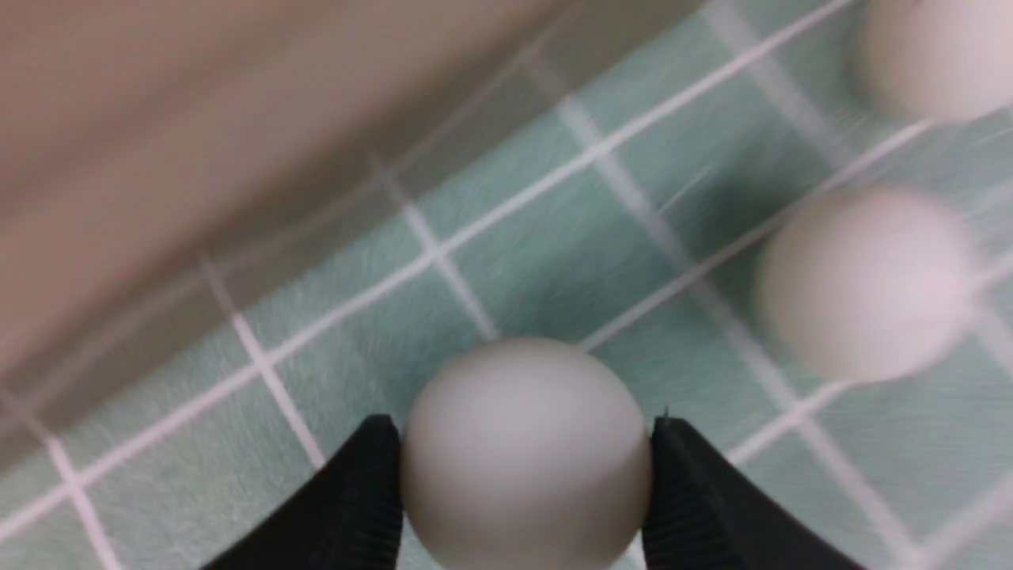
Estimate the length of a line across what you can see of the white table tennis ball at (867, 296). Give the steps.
True size ≈ 3.8 cm
Opposite edges: (867, 188), (867, 380)
Size in pixels = 380 − 188 = 192 px
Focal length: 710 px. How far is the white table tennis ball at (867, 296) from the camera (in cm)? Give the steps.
Depth = focal length × true size ÷ size in pixels = 710 × 3.8 ÷ 192 = 14.1 cm
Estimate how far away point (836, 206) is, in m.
0.142
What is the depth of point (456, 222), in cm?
16.9
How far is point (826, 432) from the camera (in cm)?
15.9
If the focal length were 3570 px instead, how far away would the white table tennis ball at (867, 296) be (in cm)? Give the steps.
Depth = focal length × true size ÷ size in pixels = 3570 × 3.8 ÷ 192 = 70.7 cm
